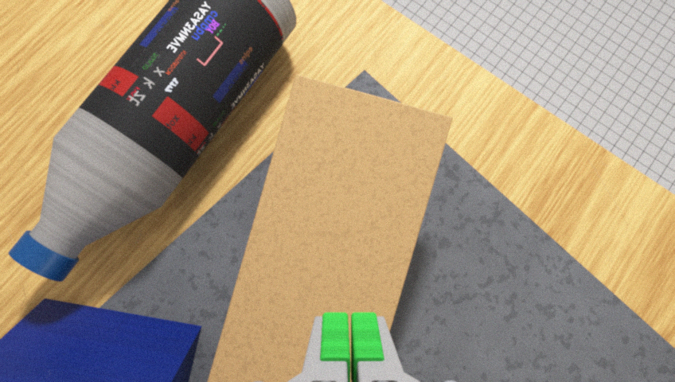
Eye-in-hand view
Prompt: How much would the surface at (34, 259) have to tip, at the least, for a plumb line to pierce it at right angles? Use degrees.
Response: 20

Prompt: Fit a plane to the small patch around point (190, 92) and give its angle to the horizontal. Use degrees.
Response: 43

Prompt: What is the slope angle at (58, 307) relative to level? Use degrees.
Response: 50

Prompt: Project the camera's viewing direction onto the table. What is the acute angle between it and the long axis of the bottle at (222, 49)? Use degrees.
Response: 32

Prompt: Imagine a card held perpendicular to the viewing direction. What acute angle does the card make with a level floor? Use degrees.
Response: 15

